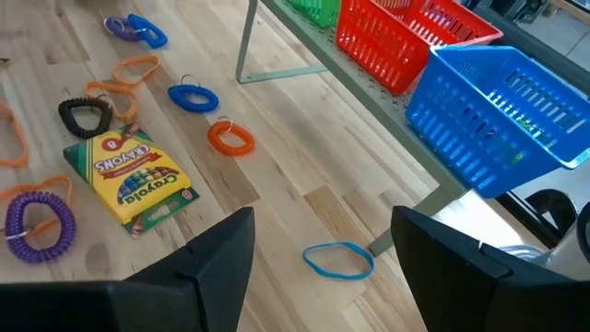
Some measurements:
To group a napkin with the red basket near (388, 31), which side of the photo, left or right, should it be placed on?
Right

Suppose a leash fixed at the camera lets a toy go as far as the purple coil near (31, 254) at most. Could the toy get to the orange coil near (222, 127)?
No

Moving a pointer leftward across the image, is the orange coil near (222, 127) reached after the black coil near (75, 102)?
No

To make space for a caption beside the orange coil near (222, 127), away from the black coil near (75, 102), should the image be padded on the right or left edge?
Right

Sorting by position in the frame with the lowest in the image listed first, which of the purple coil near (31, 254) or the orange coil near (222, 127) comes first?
The purple coil

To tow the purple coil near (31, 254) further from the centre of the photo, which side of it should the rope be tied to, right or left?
Left

